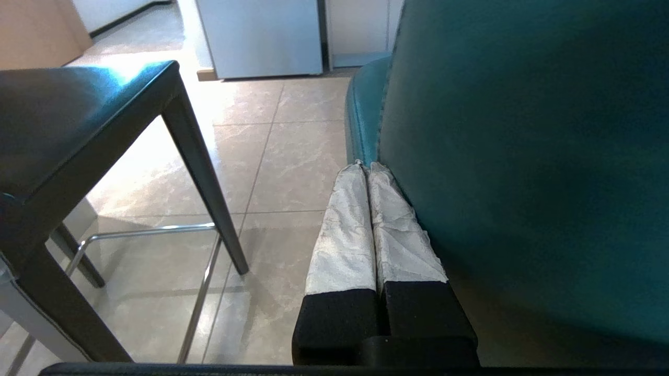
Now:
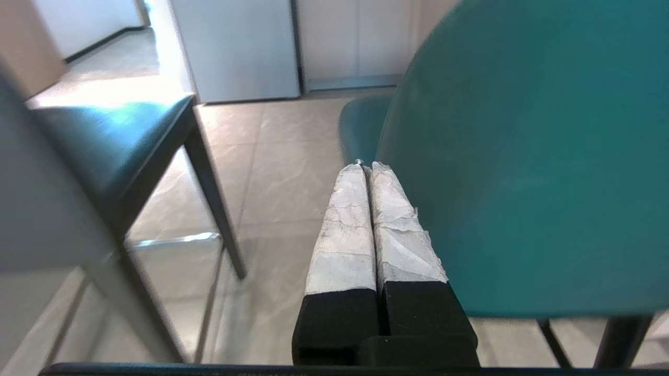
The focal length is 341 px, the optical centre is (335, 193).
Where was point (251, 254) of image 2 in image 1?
[256, 246]
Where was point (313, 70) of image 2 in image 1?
[339, 45]
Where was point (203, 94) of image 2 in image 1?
[220, 69]
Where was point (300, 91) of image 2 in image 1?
[323, 68]
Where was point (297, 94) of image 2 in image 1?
[320, 70]
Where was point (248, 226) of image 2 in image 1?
[255, 214]
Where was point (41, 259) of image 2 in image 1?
out of view
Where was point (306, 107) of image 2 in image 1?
[329, 85]
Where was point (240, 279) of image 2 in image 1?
[241, 274]
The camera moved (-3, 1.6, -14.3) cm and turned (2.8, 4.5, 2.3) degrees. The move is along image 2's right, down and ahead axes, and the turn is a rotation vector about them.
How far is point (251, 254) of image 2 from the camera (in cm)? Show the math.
Match in image 1: (256, 246)
Lens distortion: small
With the camera's turn undone = (256, 246) rotated by (-2.8, -4.5, -2.3) degrees = (229, 268)
Shift in x = 229 - 251 = -22 px
Pixels from centre = 229 - 335 = -106 px
Depth = (focal length × move right - pixels from centre × move ahead) / shift = (341 × (-3) - (-106) × (-14.3)) / (-22) = (-1023 - 1515.8) / (-22) = -2538.8 / (-22) = 115.4 cm
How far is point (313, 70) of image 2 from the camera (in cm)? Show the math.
Match in image 1: (339, 45)
Lens distortion: small
With the camera's turn undone = (339, 45) rotated by (-2.8, -4.5, -2.3) degrees = (307, 65)
Shift in x = 307 - 313 = -6 px, too small to triangulate
Depth ≈ 221.1 cm
